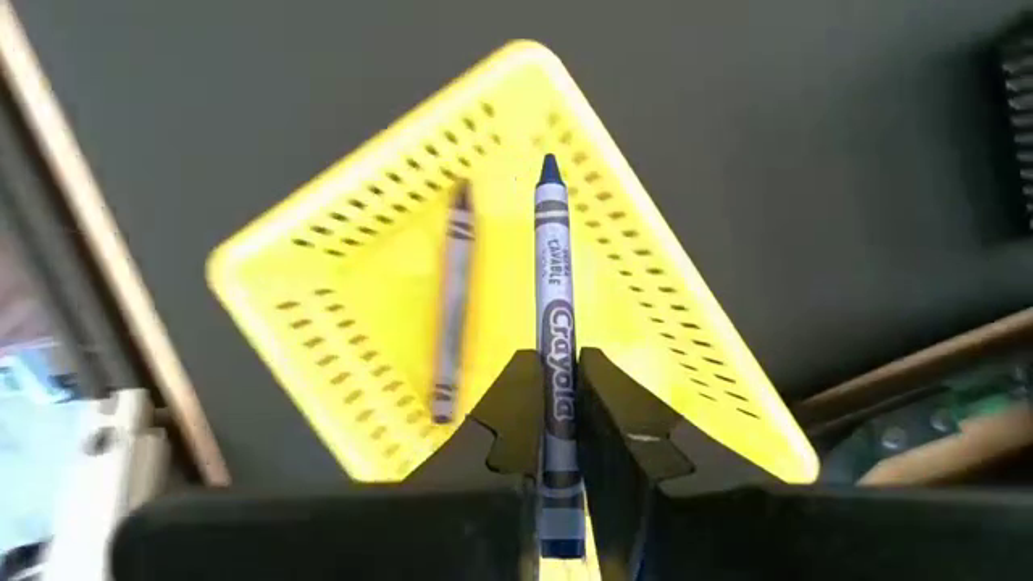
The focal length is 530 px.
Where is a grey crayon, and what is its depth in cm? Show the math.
Location: (460, 217)
Edge pixels: (442, 422), (465, 183)
Size in pixels = √((465 − 442)² + (422 − 183)²) = 240 px
Actual size ≈ 9.4 cm
Depth = focal length × actual size ÷ size in pixels = 530 × 9.4 ÷ 240 = 20.8 cm
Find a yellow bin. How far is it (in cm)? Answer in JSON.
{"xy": [325, 276], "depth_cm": 19.7}
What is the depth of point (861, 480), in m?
0.198
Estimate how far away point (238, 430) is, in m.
0.216
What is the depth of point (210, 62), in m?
0.196
